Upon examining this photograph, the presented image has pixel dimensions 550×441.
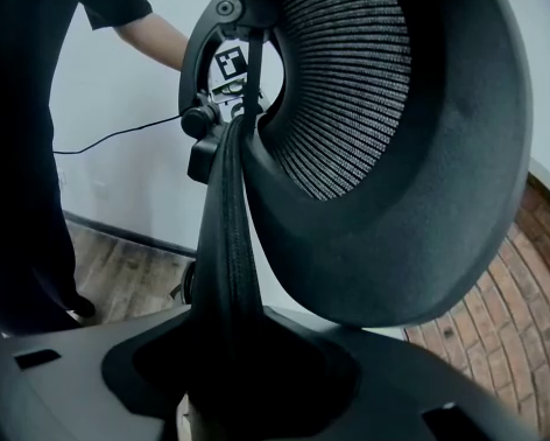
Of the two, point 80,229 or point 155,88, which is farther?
point 80,229

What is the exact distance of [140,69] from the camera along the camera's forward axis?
427 mm

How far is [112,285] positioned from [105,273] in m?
0.091

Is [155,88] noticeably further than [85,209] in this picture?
No

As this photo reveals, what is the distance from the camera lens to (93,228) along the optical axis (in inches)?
31.04

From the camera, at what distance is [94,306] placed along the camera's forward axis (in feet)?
1.890

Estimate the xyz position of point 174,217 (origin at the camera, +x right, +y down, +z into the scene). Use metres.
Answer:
(-0.566, -0.018, 0.888)

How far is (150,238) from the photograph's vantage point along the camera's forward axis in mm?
941

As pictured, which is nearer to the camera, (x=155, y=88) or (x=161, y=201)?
(x=155, y=88)

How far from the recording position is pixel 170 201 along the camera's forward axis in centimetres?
82.3

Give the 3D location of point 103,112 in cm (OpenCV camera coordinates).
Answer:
(-72.9, -49.6, 47.5)

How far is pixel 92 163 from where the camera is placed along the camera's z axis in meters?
0.585

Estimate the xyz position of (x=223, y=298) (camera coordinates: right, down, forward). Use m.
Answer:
(-0.024, 0.037, 0.077)

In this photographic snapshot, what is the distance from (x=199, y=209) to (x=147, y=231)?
0.400m

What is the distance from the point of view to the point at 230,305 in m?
0.076

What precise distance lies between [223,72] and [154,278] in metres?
1.100

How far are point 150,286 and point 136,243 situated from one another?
0.323 meters

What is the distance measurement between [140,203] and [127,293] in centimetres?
53.1

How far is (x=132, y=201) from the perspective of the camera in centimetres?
76.7

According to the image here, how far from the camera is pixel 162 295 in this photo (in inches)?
33.36

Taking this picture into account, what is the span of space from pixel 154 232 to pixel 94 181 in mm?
467
